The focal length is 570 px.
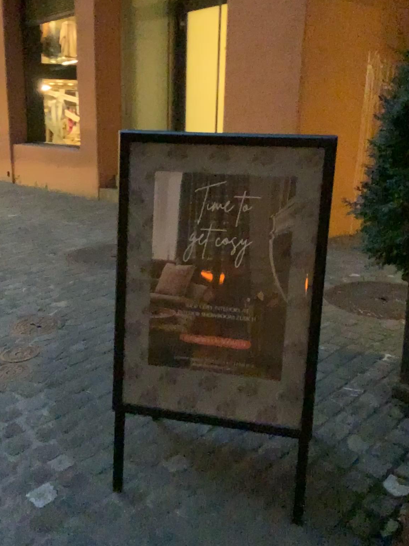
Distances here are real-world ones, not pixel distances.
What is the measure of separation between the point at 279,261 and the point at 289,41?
141 inches

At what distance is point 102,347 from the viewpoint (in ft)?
9.26

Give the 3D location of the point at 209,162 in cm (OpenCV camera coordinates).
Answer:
(1, -32, 166)

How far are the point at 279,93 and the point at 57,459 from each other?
375 centimetres

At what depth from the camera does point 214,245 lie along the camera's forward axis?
169 centimetres

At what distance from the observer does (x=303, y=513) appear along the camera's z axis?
1.75m

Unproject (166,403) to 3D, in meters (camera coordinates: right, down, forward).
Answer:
(-0.12, 0.41, 1.79)

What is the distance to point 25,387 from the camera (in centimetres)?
246

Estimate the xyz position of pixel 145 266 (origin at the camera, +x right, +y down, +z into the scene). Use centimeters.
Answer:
(-18, -2, 175)

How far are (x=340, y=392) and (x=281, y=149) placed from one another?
1.27m

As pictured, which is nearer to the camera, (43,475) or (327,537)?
(327,537)

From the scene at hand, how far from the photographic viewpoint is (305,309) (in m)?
1.65

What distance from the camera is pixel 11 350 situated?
2828 millimetres

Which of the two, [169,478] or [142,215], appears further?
[169,478]

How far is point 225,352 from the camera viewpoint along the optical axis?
1727 millimetres

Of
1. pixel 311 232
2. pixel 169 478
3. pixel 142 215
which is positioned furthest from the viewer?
pixel 169 478

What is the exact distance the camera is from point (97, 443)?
208 centimetres

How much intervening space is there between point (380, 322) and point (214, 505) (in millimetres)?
1802

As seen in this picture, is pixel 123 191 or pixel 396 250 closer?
pixel 123 191

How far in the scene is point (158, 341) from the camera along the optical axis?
1774 millimetres

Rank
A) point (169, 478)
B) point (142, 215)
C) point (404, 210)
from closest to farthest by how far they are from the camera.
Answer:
point (142, 215), point (169, 478), point (404, 210)

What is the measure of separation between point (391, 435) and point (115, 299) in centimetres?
118

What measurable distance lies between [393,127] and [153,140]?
39.1 inches
